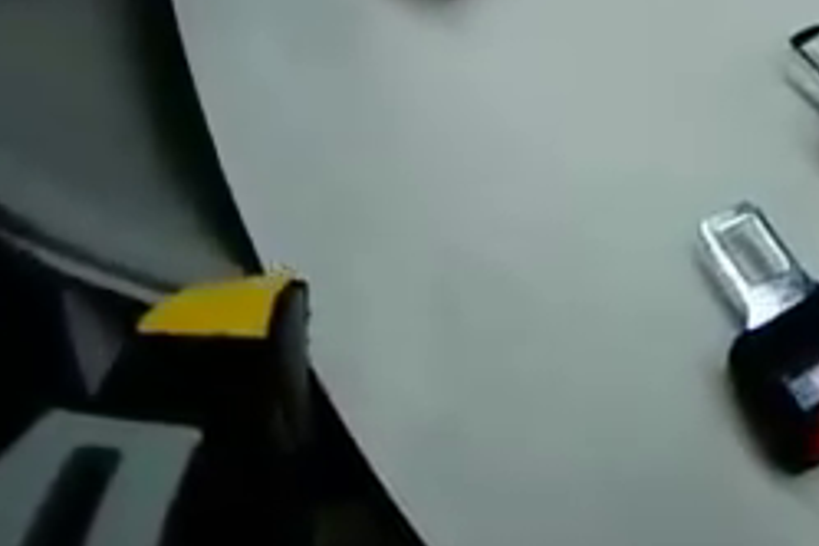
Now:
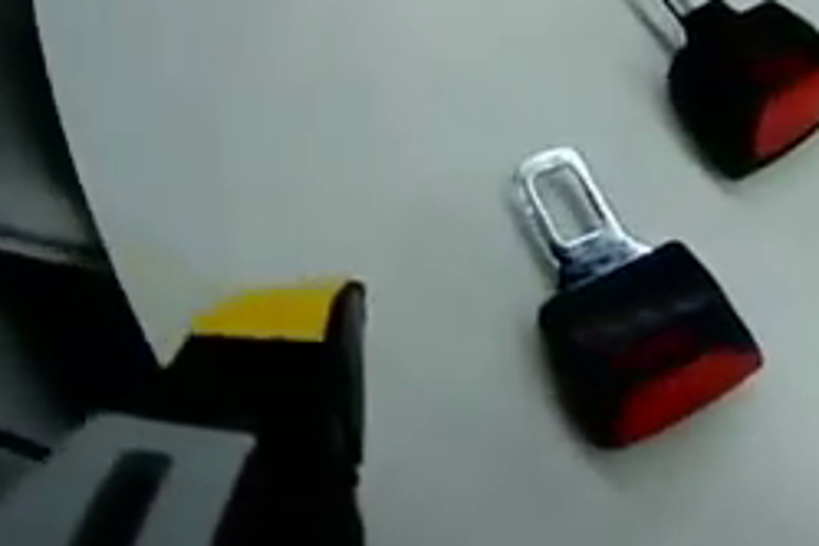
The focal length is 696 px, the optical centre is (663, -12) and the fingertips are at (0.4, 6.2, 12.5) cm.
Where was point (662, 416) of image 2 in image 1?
out of view
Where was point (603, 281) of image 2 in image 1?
[786, 315]
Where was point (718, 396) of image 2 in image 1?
out of view
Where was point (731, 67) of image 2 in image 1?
out of view
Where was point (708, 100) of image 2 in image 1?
out of view
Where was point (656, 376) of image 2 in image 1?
out of view
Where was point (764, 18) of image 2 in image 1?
out of view
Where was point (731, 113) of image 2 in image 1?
out of view
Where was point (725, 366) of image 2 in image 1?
out of view
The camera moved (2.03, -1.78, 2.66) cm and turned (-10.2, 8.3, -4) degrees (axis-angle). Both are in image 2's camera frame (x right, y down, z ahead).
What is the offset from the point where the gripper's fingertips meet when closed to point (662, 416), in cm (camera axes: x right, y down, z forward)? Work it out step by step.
Same point in image 1: out of view, so can't triangulate
Depth by eye ~ 15.8 cm
Right of the camera ~ 0.0 cm
Down from the camera ~ 11.2 cm
Offset = (right, down, depth) - fingertips = (0.0, 11.2, 15.8) - (0.4, 6.2, 12.5) = (-0.4, 5.0, 3.3) cm
Would closing now pinch that exact spot? no
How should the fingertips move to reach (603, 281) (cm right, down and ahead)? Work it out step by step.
Same point in image 1: (786, 315)
Lens distortion: too large to triangulate
Depth by eye ~ 17.6 cm
Right of the camera ~ -1.6 cm
Down from the camera ~ 7.9 cm
Offset = (right, down, depth) - fingertips = (-1.6, 7.9, 17.6) - (0.4, 6.2, 12.5) = (-2.0, 1.7, 5.1) cm
Would closing now pinch that exact spot? no
